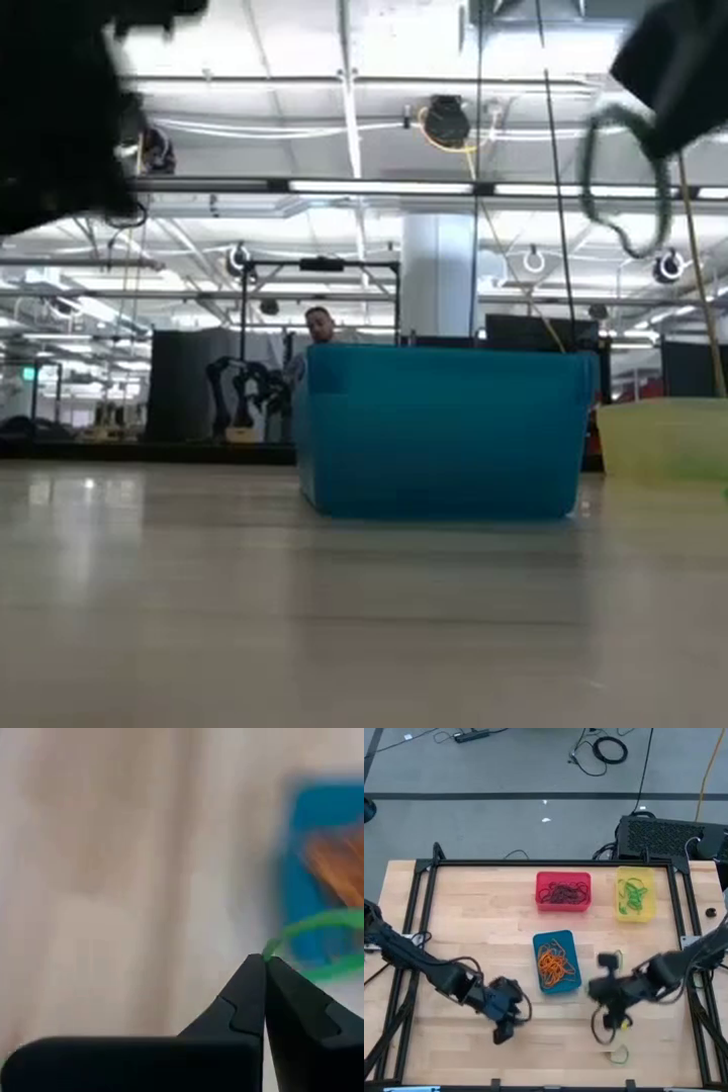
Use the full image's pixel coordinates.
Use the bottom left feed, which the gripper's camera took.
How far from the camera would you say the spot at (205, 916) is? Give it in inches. 10.0 inches
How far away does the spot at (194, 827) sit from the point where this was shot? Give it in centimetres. 27.6 centimetres
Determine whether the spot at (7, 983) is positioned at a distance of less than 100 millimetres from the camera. Nope
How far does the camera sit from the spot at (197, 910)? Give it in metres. 0.255 metres
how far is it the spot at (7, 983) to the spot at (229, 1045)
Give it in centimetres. 25.0 centimetres
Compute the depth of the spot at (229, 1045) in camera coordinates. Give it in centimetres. 3.5 centimetres
